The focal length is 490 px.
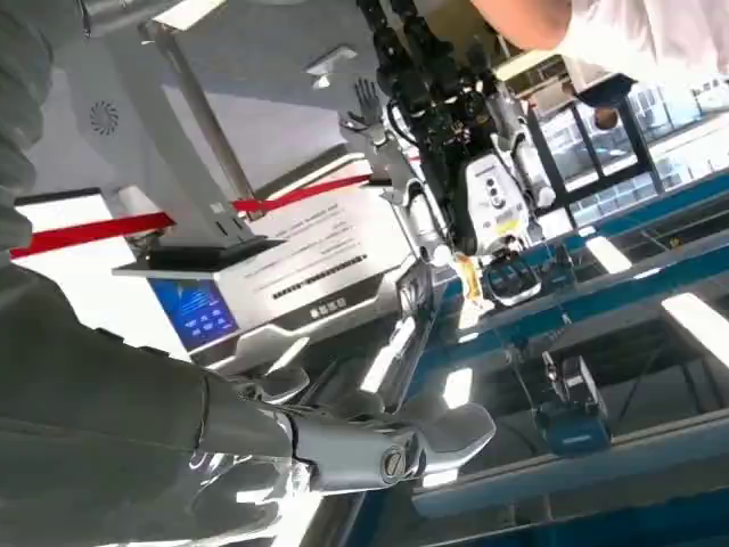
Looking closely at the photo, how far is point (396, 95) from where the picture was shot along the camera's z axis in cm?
194.3

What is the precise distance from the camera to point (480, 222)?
6.401 ft

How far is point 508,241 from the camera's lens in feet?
6.776

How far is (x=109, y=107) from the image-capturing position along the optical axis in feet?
4.373

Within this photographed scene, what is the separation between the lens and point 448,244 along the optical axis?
2044 millimetres

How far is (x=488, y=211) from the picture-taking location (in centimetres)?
195.5

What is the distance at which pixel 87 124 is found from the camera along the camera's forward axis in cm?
137.4

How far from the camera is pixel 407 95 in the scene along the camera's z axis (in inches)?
76.42
